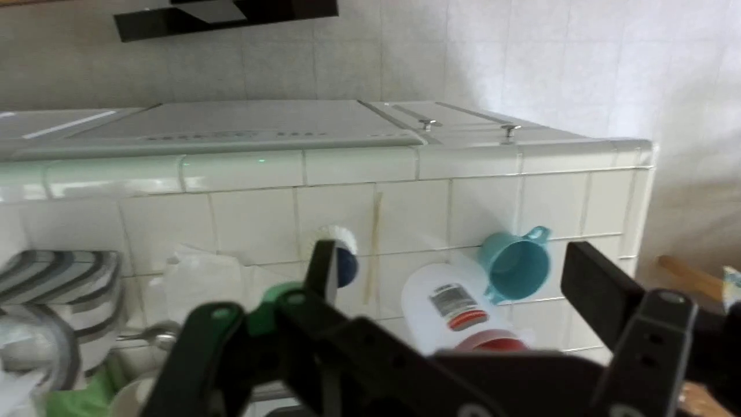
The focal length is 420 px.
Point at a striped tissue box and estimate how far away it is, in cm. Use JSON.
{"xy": [60, 284], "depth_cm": 47.5}
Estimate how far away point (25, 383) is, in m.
0.442
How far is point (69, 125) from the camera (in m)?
0.852
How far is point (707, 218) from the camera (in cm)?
192.6
